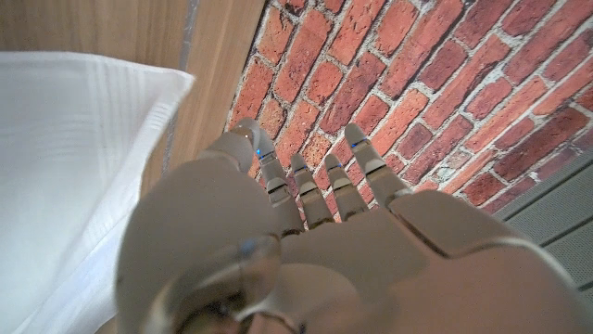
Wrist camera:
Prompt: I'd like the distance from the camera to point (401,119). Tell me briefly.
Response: Approximately 50.1 centimeters.

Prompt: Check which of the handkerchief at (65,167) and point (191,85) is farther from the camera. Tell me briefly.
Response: Farther: point (191,85)

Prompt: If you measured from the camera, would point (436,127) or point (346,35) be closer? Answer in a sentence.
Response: Point (346,35) is in front.

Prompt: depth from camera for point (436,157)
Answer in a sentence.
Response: Point (436,157) sits about 54.7 centimeters away.

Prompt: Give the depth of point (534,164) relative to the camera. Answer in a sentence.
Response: It's 52.9 centimeters away.

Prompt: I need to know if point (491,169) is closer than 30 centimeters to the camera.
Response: no

